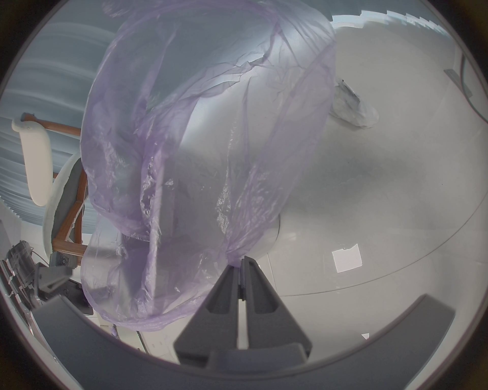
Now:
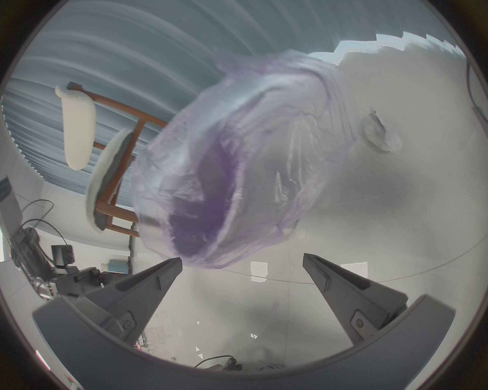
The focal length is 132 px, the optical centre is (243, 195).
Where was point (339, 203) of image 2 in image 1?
[319, 195]
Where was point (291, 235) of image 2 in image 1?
[270, 243]
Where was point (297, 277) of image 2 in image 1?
[287, 290]
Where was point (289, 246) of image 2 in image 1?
[271, 256]
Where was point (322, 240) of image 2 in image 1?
[307, 242]
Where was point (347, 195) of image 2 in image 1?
[326, 184]
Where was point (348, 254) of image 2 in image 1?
[341, 253]
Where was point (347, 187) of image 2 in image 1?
[325, 175]
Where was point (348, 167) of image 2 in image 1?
[322, 152]
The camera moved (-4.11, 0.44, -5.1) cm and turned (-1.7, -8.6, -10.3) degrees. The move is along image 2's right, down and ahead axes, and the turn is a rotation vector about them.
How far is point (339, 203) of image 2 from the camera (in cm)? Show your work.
In image 1: (319, 195)
Lens distortion: too large to triangulate
Depth ≈ 26.3 cm
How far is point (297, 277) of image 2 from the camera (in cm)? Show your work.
In image 1: (287, 290)
Lens distortion: too large to triangulate
Depth ≈ 26.2 cm
